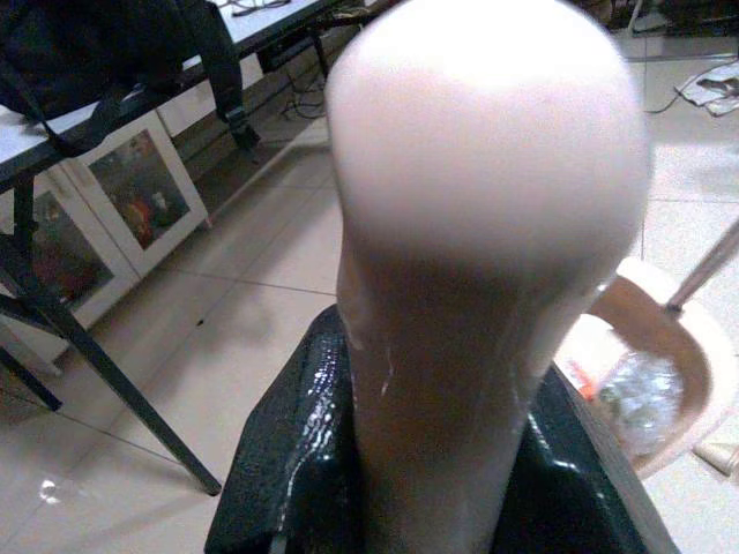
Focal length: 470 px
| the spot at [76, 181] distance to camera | 45.4 in |
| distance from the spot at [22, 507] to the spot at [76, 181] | 28.7 in |
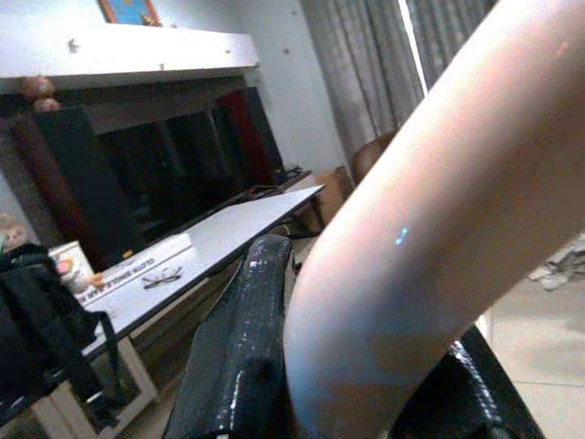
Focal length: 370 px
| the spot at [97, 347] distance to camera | 32.7 in |
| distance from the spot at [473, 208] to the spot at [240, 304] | 1.6 in |
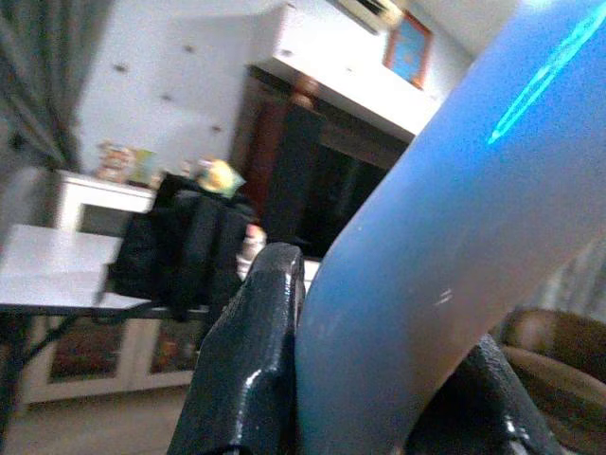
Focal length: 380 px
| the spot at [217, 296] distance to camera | 29.5 in |
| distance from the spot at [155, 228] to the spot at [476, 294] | 31.4 in |
